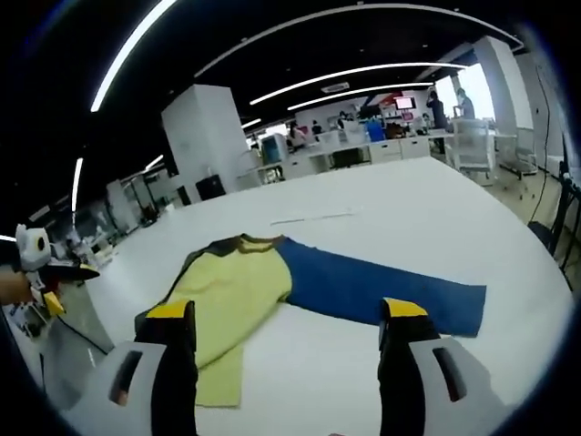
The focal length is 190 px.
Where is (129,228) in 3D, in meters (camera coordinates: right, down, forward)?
(-5.853, 0.393, 5.224)

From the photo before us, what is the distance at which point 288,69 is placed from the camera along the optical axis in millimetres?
3403

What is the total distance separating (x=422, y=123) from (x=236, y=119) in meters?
3.195

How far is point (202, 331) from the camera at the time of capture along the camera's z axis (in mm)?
257

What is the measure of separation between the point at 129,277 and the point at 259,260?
597mm

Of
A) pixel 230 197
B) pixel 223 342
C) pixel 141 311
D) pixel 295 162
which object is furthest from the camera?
pixel 295 162

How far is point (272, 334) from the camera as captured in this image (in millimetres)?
239

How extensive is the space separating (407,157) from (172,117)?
12.486 ft

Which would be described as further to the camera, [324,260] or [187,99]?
[187,99]

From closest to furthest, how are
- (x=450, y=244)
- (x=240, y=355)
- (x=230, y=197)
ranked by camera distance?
(x=240, y=355) → (x=450, y=244) → (x=230, y=197)

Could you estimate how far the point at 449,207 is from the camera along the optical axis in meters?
0.369

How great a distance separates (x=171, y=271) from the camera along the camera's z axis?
19.72 inches

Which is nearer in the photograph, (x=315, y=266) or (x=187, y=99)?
(x=315, y=266)

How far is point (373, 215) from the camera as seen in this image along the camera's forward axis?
1.548ft

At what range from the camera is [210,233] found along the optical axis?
0.719 m

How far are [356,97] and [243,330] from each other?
7.246 meters

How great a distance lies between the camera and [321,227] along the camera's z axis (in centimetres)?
50.2

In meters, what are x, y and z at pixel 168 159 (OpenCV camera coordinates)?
(-2.418, -1.170, 3.171)

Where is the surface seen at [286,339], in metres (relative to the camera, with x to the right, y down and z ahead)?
(-0.005, 0.166, 0.225)

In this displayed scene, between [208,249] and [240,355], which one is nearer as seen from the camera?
[240,355]

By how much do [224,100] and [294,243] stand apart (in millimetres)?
3640

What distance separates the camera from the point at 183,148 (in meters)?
2.918

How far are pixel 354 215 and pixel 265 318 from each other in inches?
14.15
